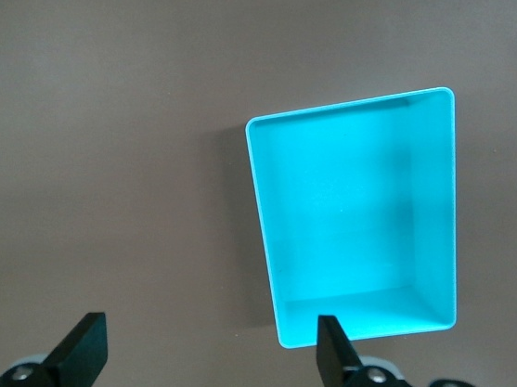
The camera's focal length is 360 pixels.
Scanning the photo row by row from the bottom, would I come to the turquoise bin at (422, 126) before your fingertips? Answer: no
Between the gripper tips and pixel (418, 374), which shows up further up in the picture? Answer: the gripper tips
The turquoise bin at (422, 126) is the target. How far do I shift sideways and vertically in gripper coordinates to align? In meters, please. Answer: right 0.263 m and up 0.111 m
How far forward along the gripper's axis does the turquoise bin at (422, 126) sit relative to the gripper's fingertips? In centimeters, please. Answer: 33.3 cm
